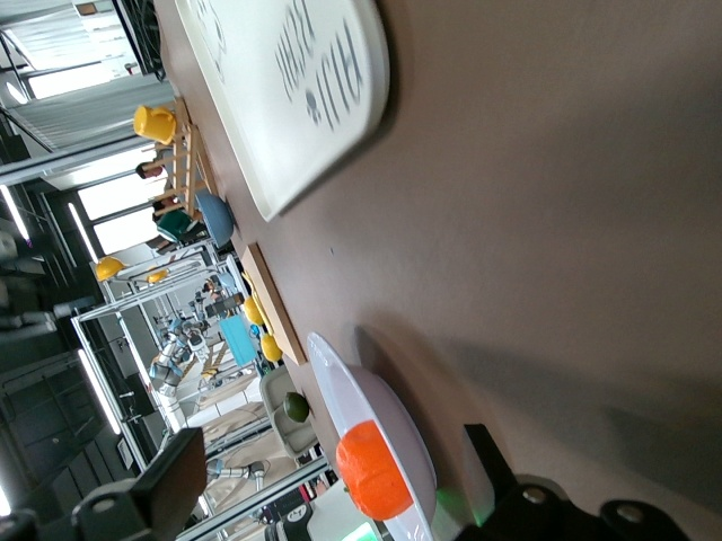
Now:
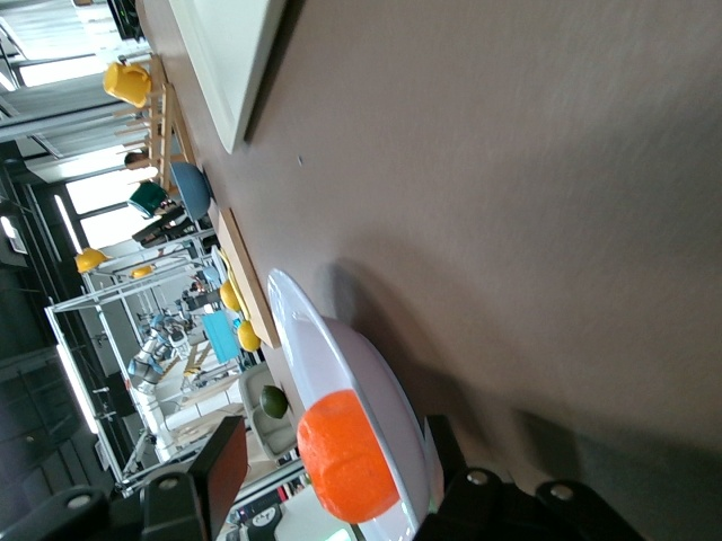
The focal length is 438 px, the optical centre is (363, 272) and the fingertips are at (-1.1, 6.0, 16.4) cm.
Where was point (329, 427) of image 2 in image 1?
[361, 451]
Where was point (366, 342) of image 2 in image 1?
[383, 383]
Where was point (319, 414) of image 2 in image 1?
[353, 441]
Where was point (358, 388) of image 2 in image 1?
[379, 422]
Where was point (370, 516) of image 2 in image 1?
[393, 515]
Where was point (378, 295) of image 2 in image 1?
[393, 356]
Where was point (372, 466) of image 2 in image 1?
[393, 479]
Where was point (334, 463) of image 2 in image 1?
[366, 478]
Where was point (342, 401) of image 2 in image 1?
[369, 431]
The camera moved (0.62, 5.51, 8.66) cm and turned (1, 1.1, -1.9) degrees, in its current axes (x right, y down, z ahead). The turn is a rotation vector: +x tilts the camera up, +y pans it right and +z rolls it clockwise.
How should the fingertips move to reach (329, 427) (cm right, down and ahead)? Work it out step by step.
Same point in image 1: (361, 451)
Lens distortion: small
With the camera's turn undone = (361, 451) rotated by (-1, -1.1, 1.9) degrees = (346, 460)
Shift in y = 460 - 427 = 33 px
Pixels from centre = 460 - 272 = 188 px
Depth = (focal length * move down - pixels from centre * move ahead) / shift = (438 * 5.51 - 188 * 8.66) / 33 = (2413.38 - 1628.08) / 33 = 785.3 / 33 = 23.8 cm
Right of the camera = (x - centre x) * depth / focal length = (329 - 363) * 23.8 / 438 = -1.8 cm
Down from the camera = (y - centre y) * depth / focal length = (427 - 272) * 23.8 / 438 = 8.4 cm
Offset = (right, down, depth) - fingertips = (-1.8, 8.4, 23.8) - (-1.1, 6.0, 16.4) = (-0.7, 2.4, 7.4) cm
If I closed now, would that point be between the fingertips? no
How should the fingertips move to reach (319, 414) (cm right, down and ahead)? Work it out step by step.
Same point in image 1: (353, 441)
Lens distortion: small
With the camera's turn undone = (353, 441) rotated by (-1, -1.1, 1.9) degrees = (339, 449)
Shift in y = 449 - 414 = 35 px
Pixels from centre = 449 - 272 = 177 px
Depth = (focal length * move down - pixels from centre * move ahead) / shift = (438 * 5.51 - 177 * 8.66) / 35 = (2413.38 - 1532.82) / 35 = 880.56 / 35 = 25.2 cm
Right of the camera = (x - centre x) * depth / focal length = (319 - 363) * 25.2 / 438 = -2.5 cm
Down from the camera = (y - centre y) * depth / focal length = (414 - 272) * 25.2 / 438 = 8.2 cm
Offset = (right, down, depth) - fingertips = (-2.5, 8.2, 25.2) - (-1.1, 6.0, 16.4) = (-1.4, 2.2, 8.8) cm
If I closed now, would that point be between the fingertips? no
